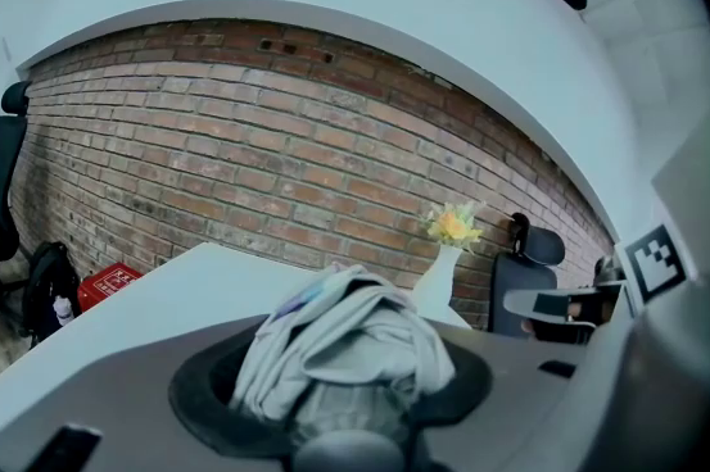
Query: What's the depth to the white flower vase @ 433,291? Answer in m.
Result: I'd estimate 0.449 m.
